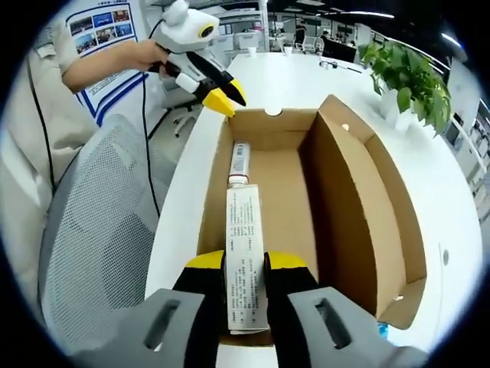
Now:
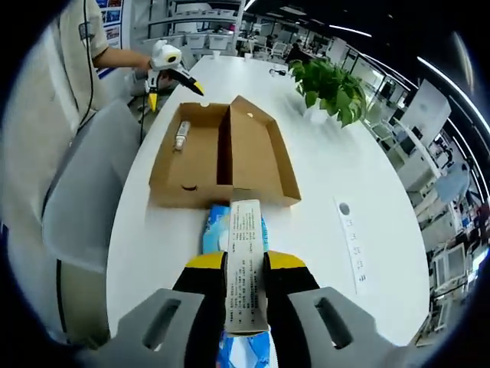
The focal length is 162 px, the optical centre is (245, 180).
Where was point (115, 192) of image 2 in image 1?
[139, 268]
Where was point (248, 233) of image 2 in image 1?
moved
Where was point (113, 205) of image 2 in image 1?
[139, 289]
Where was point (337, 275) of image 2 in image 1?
out of view
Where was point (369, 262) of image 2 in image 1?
out of view
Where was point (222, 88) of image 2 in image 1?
[277, 86]
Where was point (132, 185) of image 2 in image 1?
[160, 272]
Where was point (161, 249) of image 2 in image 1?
out of view
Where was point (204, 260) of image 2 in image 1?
on the gripper
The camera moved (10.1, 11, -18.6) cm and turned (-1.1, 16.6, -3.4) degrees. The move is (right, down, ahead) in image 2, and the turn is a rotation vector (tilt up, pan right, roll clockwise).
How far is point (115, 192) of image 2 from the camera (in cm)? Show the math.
Same point in image 1: (139, 268)
Lens distortion: too large to triangulate
Depth: about 33.3 cm
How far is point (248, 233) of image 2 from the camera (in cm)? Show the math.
Same point in image 1: it moved, so can't triangulate
Depth: about 11.5 cm
